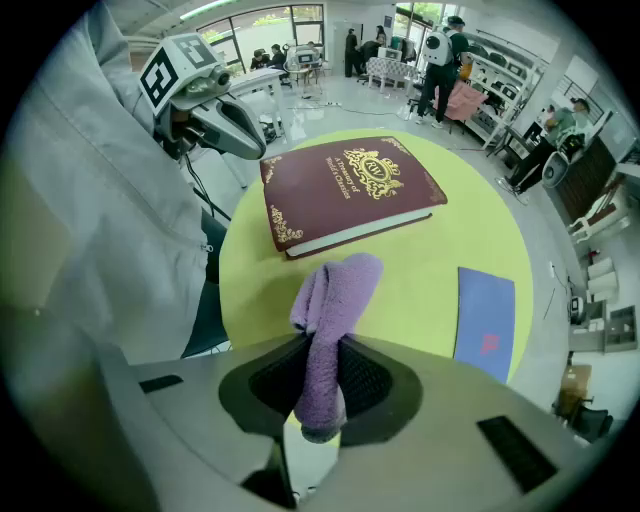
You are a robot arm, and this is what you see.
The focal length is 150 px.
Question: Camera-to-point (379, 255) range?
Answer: 18.8 centimetres

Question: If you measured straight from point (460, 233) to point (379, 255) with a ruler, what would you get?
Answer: 15.4 centimetres

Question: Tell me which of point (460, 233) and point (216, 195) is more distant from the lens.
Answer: point (216, 195)

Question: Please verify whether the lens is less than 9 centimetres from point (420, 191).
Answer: no

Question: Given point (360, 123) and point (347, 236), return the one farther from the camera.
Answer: point (360, 123)

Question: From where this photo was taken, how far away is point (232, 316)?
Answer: 16.9 centimetres

